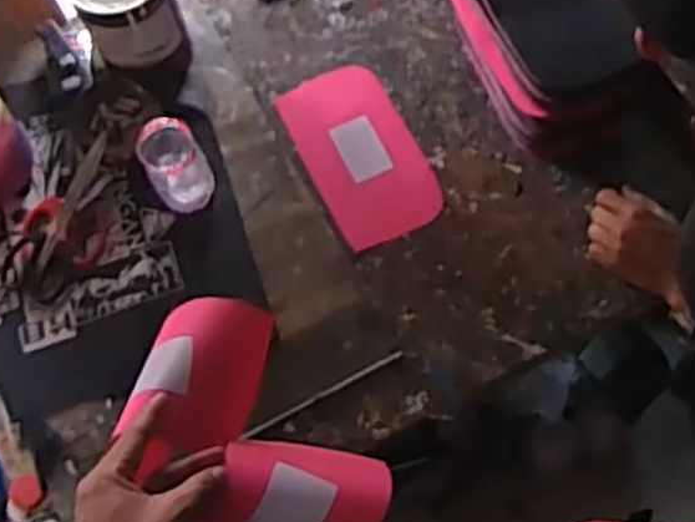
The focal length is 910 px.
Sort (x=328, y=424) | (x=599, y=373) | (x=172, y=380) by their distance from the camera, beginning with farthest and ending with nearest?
(x=599, y=373) → (x=328, y=424) → (x=172, y=380)

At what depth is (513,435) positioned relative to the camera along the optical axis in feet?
4.332

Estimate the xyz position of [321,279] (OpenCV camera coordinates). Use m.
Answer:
(-0.027, 0.021, 1.009)

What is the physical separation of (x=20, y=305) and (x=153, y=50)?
0.325 meters

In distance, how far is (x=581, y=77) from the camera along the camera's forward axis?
3.151 feet

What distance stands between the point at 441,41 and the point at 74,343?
565mm

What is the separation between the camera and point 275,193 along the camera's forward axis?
1062 millimetres

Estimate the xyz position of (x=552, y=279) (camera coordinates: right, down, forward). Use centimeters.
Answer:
(22.9, 2.1, 100.0)

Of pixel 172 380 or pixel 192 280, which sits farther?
pixel 192 280

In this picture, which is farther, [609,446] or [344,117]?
[609,446]

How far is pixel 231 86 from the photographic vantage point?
1.133 m

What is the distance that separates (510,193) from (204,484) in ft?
1.893

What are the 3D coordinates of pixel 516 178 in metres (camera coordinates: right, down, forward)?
(0.199, -0.097, 1.058)

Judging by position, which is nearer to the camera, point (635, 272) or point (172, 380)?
point (172, 380)

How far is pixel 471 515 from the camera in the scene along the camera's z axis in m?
1.364

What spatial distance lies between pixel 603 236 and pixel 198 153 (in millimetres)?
457

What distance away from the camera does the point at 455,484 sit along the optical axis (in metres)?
1.362

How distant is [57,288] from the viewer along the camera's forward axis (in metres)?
1.021

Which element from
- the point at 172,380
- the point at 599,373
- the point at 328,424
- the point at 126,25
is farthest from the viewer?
the point at 599,373

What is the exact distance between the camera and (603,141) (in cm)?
104.2

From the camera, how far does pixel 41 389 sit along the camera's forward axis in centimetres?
98.3

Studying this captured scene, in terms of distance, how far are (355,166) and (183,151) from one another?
0.196 metres

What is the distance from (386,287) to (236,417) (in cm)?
33.6
